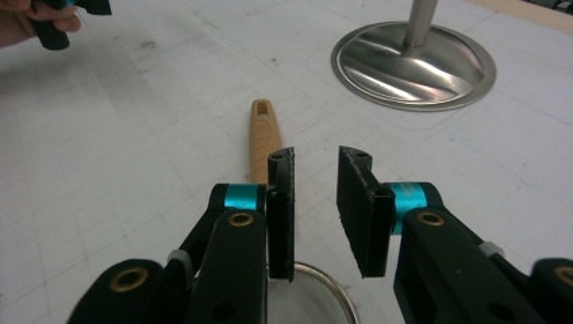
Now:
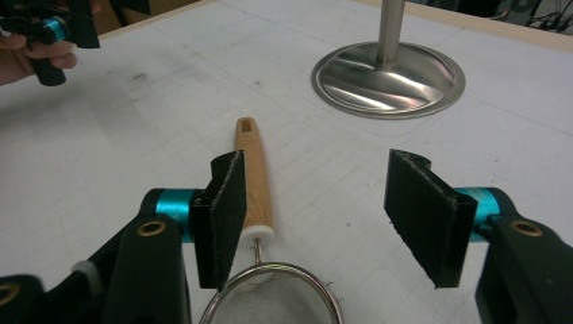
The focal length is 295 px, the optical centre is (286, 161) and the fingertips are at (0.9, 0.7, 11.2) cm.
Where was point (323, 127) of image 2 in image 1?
[342, 115]
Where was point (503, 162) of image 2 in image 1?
[531, 167]
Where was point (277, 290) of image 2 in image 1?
[293, 289]
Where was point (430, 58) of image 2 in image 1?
[460, 46]
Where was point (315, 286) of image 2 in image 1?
[332, 289]
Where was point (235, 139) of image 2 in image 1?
[250, 123]
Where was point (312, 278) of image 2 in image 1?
[329, 280]
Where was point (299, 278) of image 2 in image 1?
[315, 279]
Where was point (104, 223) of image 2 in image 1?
[114, 203]
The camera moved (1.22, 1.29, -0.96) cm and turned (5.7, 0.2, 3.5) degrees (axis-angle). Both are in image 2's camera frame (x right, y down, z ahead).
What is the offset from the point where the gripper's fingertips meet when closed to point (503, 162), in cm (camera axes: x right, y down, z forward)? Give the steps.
Match in image 1: (531, 167)
Lens distortion: small
With the camera's turn undone = (531, 167) rotated by (-5.7, -0.2, -3.5) degrees = (531, 181)
Parallax in x = 531 - 503 = 28 px
Pixels from centre = 531 - 286 = 245 px
Depth = (focal length · move right - pixels from centre · move ahead) / parallax = (295 · 1.22 - 245 · (-0.96)) / 28 = (359.9 - (-235.2)) / 28 = 595.1 / 28 = 21.3 cm
Right of the camera ≈ 15.9 cm
Down from the camera ≈ 0.1 cm
From the fingertips = (right, down, depth) - fingertips = (15.9, 0.1, 21.3) - (0.9, 0.7, 11.2) = (15.0, -0.6, 10.1) cm
Is that point where the fingertips would close? no
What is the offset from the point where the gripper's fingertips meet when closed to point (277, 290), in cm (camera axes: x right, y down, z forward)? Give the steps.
Match in image 1: (293, 289)
Lens distortion: small
With the camera's turn undone = (293, 289) rotated by (-5.7, -0.2, -3.5) degrees = (301, 325)
Parallax in y = 325 - 290 = 35 px
Pixels from centre = 325 - 161 = 164 px
Depth = (focal length · move down - pixels from centre · move ahead) / parallax = (295 · 1.29 - 164 · (-0.96)) / 35 = (380.55 - (-157.44)) / 35 = 537.99 / 35 = 15.4 cm
Right of the camera = (x - centre x) · depth / focal length = (277 - 286) · 15.4 / 295 = -0.5 cm
Down from the camera = (y - centre y) · depth / focal length = (290 - 161) · 15.4 / 295 = 6.7 cm
From the fingertips = (right, down, depth) - fingertips = (-0.5, 6.7, 15.4) - (0.9, 0.7, 11.2) = (-1.4, 6.0, 4.2) cm
Is that point where the fingertips would close? no
